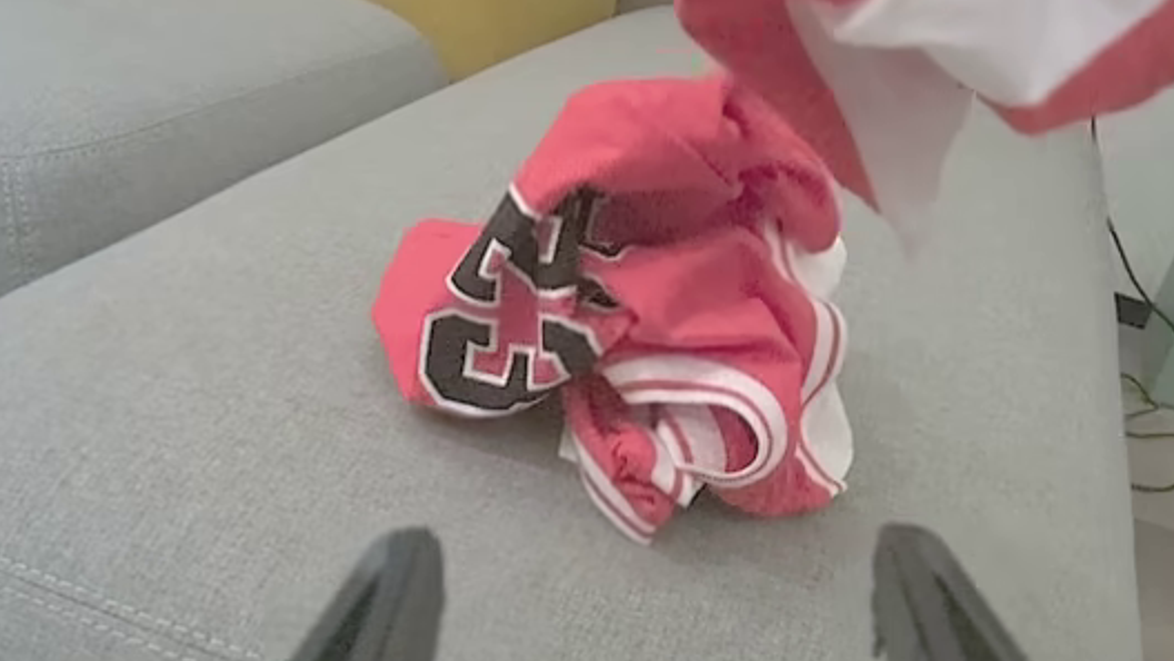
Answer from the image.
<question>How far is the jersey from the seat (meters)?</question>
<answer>0.177 m</answer>
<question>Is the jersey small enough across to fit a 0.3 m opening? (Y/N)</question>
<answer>Y</answer>
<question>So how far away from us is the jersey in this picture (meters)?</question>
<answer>0.378 m</answer>
